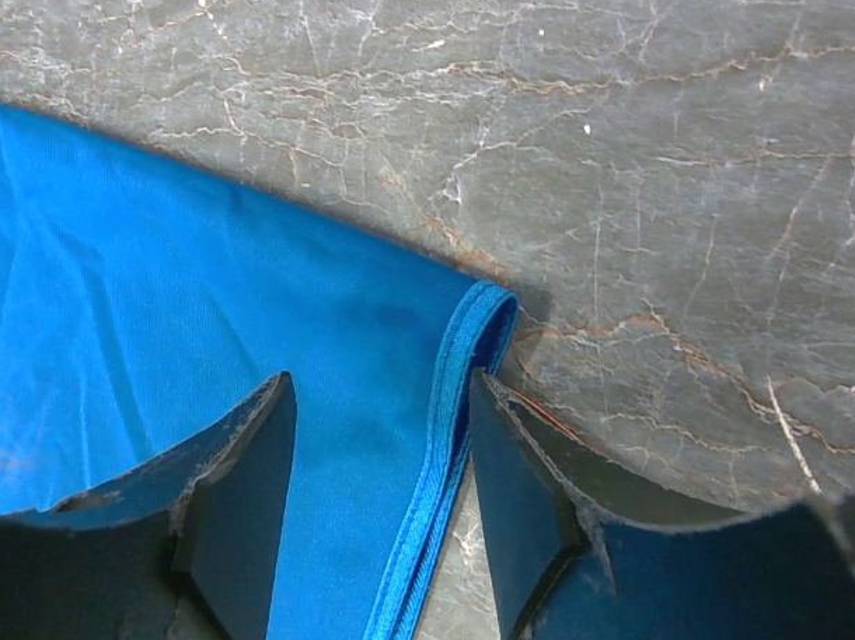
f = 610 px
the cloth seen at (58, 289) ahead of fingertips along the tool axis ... 84mm
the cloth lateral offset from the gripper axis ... left by 134mm
